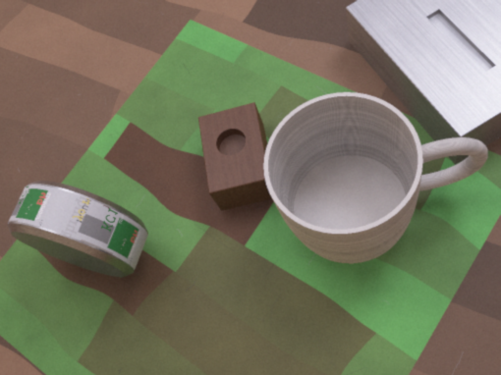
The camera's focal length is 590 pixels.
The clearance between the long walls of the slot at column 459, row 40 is 1 cm.
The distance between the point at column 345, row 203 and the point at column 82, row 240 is 17 cm.
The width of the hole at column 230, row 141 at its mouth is 2 cm.
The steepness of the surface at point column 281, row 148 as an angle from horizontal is 89°.
